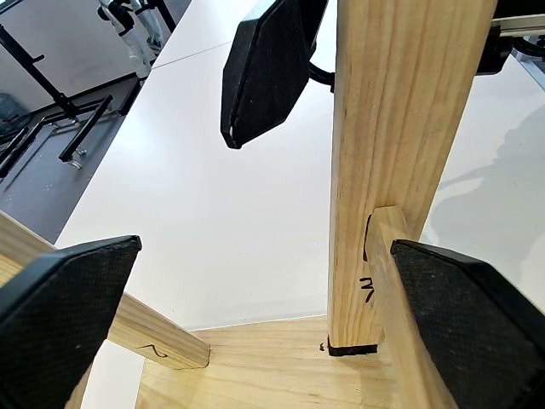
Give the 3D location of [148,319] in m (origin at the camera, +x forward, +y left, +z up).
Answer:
(0.174, 0.083, -0.065)

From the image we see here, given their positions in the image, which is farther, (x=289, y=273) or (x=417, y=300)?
(x=289, y=273)

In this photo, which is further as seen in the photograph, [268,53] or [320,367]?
[320,367]

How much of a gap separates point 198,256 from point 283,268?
0.362 feet

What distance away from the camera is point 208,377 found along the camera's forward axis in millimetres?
217

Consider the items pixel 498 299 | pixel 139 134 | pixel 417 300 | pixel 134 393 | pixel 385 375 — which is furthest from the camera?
pixel 139 134

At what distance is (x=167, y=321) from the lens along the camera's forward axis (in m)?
0.187

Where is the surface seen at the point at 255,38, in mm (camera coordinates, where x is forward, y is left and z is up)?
(76, 5, 54)

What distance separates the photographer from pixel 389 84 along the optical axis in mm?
73

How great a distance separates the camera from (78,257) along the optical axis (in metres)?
0.067

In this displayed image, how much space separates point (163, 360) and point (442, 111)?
9.21 inches

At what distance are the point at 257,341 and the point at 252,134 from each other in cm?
18.8

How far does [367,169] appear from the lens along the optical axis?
0.091m

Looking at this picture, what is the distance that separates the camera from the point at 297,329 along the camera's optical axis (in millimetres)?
215

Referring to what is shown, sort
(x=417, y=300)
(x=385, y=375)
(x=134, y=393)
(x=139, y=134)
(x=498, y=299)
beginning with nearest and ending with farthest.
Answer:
(x=498, y=299) → (x=417, y=300) → (x=385, y=375) → (x=134, y=393) → (x=139, y=134)

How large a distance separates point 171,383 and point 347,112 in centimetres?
25.2

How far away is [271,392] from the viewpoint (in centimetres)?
19.5

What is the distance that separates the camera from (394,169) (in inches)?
3.60

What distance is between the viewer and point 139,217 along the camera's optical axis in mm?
387

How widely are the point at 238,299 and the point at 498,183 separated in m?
0.275

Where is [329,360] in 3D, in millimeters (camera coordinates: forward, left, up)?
(193, -43, -102)

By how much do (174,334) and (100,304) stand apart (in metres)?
0.132

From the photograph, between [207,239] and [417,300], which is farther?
[207,239]
